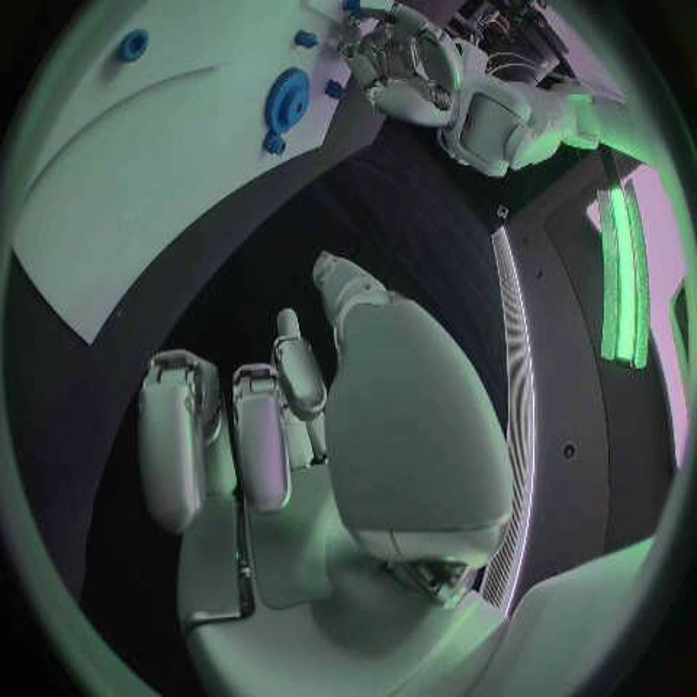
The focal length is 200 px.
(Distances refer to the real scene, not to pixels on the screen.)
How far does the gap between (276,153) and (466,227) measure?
6.939ft

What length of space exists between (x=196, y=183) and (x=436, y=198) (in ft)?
6.391

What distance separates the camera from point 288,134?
19.0cm

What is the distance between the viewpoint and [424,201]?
135.4 cm

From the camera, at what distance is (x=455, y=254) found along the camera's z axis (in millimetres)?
1307

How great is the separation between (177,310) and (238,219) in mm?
130

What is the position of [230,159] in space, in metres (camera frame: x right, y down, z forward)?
(-0.109, -0.147, 0.140)

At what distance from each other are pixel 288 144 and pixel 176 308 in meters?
0.227

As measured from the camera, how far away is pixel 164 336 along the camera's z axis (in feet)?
0.641

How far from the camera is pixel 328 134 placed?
29.2 centimetres

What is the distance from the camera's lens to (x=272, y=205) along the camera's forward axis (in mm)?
302

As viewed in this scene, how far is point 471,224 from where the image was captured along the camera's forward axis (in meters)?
1.705

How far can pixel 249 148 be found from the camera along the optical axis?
153 mm

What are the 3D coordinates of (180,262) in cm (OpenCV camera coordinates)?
(-18.0, -7.6, 16.8)

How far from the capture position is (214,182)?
141 millimetres

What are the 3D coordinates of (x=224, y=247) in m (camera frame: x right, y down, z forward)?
(-0.170, -0.116, 0.241)
